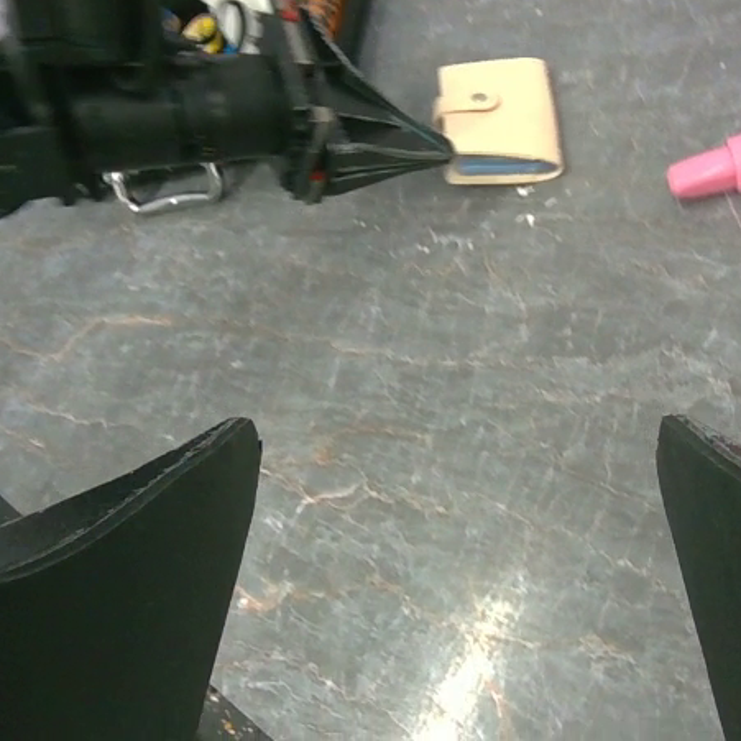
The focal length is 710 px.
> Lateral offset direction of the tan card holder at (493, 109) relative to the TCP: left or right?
Right
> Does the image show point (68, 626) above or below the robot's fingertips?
Below
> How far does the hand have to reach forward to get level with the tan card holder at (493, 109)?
Approx. 34.1 centimetres
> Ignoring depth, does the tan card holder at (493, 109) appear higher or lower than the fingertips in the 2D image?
Higher
